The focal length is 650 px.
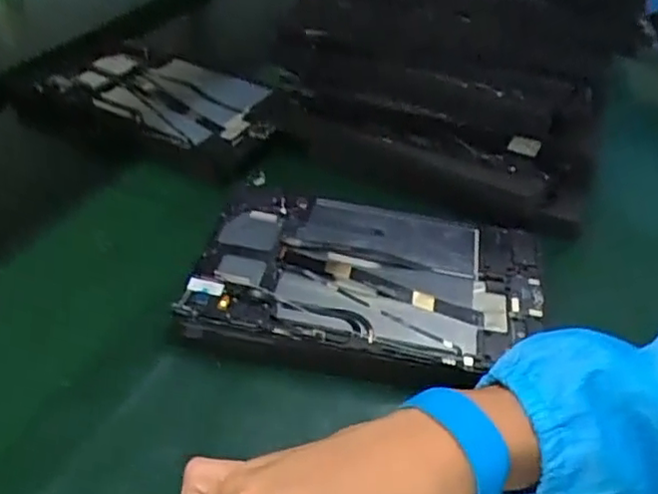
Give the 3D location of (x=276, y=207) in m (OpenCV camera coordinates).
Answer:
(-0.041, -0.030, 0.507)

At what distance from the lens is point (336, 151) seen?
575mm

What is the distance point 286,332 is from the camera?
418 millimetres

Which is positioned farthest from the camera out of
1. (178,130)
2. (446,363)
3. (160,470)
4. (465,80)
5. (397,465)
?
(178,130)

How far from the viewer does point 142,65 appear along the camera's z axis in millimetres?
675

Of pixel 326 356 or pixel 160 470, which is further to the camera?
pixel 326 356

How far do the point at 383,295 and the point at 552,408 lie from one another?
175mm

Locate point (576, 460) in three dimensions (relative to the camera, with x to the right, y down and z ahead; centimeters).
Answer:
(10.9, 9.4, 28.8)

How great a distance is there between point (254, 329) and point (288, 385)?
0.042 metres

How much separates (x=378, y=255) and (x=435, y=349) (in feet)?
0.313

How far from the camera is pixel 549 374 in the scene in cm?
30.7

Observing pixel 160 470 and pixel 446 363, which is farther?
pixel 446 363

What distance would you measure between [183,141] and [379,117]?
0.175m

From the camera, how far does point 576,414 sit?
0.943ft

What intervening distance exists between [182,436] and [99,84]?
40.2 cm

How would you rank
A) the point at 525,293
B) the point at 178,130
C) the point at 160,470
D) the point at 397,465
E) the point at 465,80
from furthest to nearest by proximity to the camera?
1. the point at 178,130
2. the point at 465,80
3. the point at 525,293
4. the point at 160,470
5. the point at 397,465

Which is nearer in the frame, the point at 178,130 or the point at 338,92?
the point at 338,92

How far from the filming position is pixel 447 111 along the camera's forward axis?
527mm

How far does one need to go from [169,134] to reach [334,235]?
20.2cm

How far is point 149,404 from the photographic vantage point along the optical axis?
0.395m

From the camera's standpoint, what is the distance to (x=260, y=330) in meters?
0.418

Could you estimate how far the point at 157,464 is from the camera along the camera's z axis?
37.3cm

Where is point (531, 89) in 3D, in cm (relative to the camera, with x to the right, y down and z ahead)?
(16.0, -12.5, 51.8)
